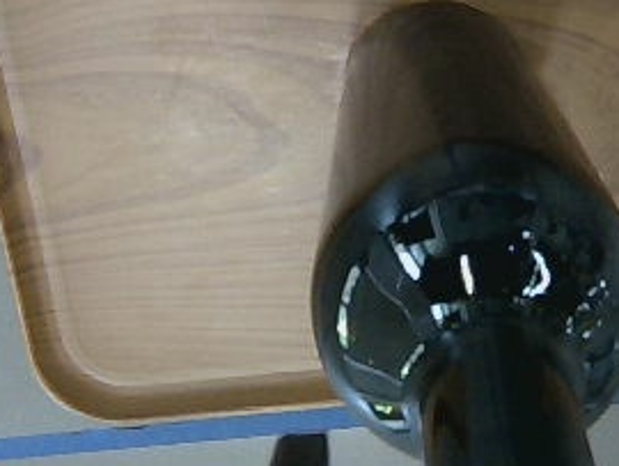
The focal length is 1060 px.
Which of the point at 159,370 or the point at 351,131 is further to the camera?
the point at 159,370

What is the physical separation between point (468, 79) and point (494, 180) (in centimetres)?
7.0

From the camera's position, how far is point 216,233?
0.400 meters

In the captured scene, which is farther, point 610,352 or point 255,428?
point 255,428

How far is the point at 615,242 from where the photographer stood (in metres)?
0.205

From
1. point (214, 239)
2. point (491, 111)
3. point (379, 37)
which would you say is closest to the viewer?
point (491, 111)

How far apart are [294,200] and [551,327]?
21.4cm

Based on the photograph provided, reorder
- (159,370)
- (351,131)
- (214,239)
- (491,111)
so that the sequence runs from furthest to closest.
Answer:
(159,370) → (214,239) → (351,131) → (491,111)

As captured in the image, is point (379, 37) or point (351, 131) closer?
point (351, 131)

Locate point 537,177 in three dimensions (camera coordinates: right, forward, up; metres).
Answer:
(0.044, 0.200, 0.010)

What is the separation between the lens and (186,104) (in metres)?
0.378

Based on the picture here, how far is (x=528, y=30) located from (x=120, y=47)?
141 millimetres

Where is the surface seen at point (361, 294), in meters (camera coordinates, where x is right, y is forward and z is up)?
(0.010, 0.200, -0.011)

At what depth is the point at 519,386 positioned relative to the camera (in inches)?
6.41

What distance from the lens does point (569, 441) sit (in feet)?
0.496

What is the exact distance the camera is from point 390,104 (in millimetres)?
257

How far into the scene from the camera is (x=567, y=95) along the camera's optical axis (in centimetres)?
36.7

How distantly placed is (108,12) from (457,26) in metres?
0.121

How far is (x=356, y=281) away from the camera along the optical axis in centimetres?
20.1

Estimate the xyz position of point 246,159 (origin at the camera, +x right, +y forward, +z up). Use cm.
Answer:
(-2.3, 38.6, 2.7)

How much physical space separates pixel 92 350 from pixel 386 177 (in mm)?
242

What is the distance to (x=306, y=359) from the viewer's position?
42.2 cm

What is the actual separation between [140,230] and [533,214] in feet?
0.753
